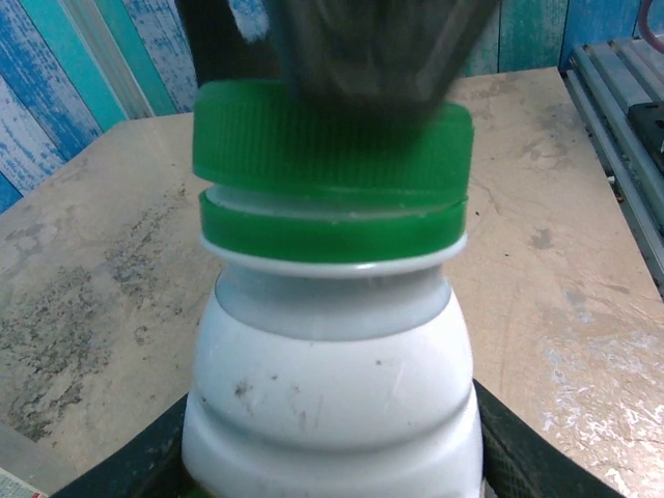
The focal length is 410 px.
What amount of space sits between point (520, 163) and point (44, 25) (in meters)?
0.71

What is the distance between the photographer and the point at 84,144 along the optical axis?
67.5 centimetres

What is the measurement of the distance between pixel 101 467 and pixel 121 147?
0.67 meters

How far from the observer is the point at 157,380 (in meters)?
0.28

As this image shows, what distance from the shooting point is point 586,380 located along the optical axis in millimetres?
215

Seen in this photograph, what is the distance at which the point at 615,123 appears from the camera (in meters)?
0.40

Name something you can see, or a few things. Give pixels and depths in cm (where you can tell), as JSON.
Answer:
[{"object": "green-and-red label", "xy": [197, 491]}, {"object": "dark green round plastic cap", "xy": [332, 130], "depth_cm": 4.2}]

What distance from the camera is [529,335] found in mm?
242

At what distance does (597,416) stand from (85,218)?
1.717ft

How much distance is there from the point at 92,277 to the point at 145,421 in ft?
0.62

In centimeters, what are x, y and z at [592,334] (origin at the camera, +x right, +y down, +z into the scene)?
(15.1, 4.9, 23.3)

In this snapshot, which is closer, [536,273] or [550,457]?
[550,457]

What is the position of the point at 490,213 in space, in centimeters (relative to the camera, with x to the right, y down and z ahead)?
(12.8, -3.0, 33.1)

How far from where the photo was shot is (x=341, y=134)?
4.2cm

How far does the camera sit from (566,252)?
0.927 feet

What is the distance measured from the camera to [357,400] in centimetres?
4.7

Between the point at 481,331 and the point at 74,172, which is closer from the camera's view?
the point at 481,331

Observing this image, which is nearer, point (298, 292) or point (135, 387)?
point (298, 292)
